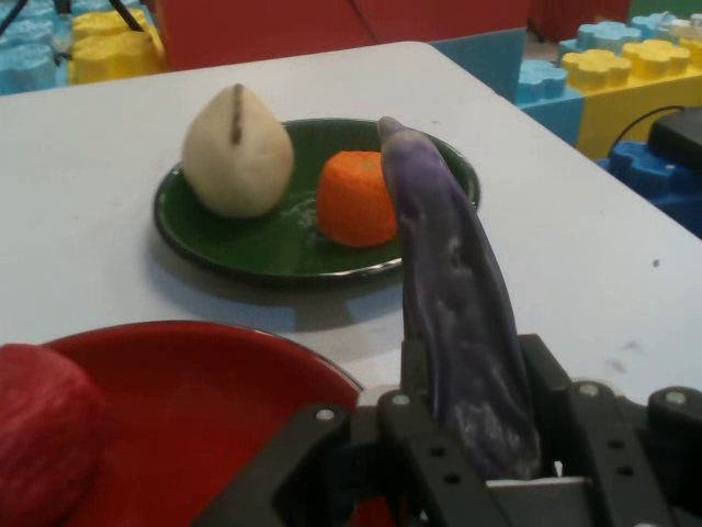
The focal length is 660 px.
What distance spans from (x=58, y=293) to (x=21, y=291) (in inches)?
0.93

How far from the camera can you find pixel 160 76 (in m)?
0.727

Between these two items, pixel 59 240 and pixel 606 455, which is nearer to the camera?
pixel 606 455

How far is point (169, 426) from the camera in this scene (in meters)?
0.315

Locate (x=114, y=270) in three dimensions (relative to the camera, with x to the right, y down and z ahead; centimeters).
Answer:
(-15.4, 0.5, 43.2)

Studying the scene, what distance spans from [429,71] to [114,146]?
1.124ft

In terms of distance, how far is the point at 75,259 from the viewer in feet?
1.452

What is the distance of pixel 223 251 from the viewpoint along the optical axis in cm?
43.8

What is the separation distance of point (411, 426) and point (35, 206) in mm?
453

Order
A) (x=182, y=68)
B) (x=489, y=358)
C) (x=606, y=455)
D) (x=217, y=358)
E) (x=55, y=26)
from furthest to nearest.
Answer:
(x=55, y=26), (x=182, y=68), (x=217, y=358), (x=489, y=358), (x=606, y=455)

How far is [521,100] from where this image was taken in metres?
1.247

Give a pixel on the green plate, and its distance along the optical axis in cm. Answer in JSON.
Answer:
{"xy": [237, 240], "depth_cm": 45.3}

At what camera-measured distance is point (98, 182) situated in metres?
0.528

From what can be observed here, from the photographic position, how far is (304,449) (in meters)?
0.124

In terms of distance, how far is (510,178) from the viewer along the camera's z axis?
52.4cm

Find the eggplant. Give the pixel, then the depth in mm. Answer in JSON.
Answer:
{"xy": [456, 318], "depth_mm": 174}

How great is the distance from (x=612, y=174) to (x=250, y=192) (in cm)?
75.9

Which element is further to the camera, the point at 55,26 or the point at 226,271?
the point at 55,26

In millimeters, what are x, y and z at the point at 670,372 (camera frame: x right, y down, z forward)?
(167, 58, 351)
